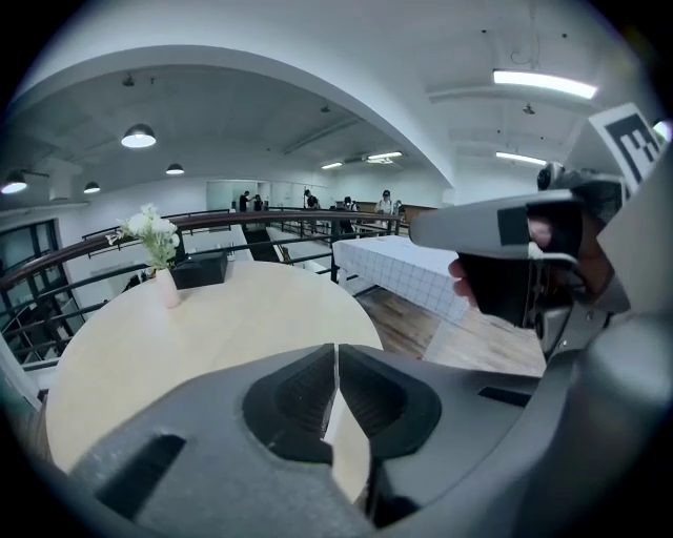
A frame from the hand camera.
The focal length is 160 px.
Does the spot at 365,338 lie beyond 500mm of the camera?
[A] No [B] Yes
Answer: A
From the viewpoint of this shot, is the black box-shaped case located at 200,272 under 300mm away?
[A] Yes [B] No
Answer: B
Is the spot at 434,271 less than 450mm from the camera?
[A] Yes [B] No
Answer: B
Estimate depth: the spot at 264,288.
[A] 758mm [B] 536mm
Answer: B
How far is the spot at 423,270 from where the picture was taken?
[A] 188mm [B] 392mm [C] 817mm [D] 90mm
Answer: C
